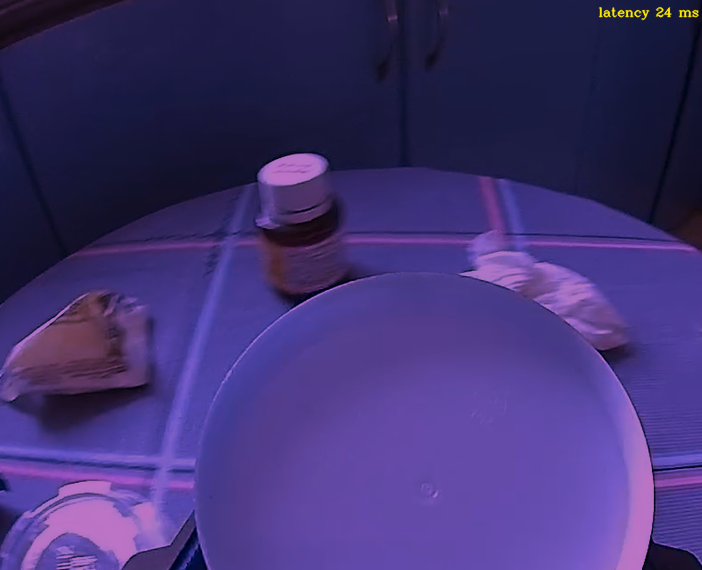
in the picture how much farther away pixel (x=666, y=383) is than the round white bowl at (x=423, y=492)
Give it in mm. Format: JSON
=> {"result_mm": 154}
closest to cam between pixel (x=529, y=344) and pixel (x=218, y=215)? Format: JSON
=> {"result": "pixel (x=529, y=344)"}
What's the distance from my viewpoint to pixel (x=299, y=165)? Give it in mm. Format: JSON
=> {"result_mm": 268}
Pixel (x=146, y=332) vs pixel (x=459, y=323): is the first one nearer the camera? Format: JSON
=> {"result": false}
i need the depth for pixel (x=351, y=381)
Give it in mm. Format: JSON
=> {"result_mm": 90}
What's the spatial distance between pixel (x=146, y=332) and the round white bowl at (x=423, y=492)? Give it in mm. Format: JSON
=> {"result_mm": 233}
